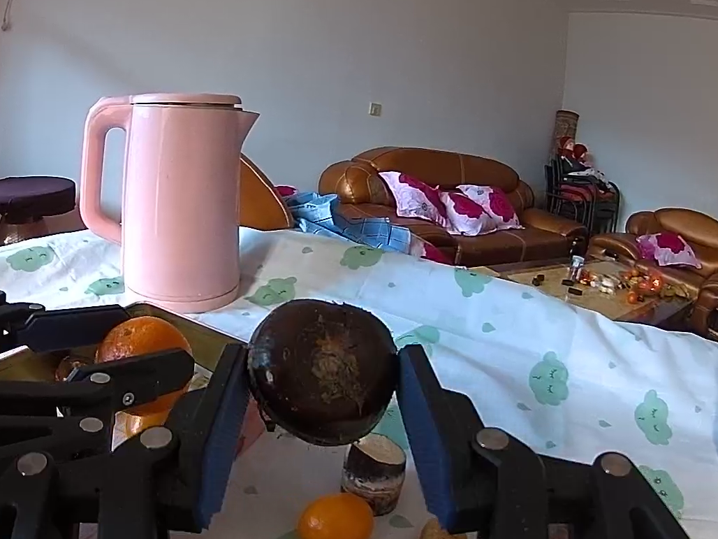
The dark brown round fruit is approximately 1.6 in in width.
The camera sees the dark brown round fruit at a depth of 4.2 in.
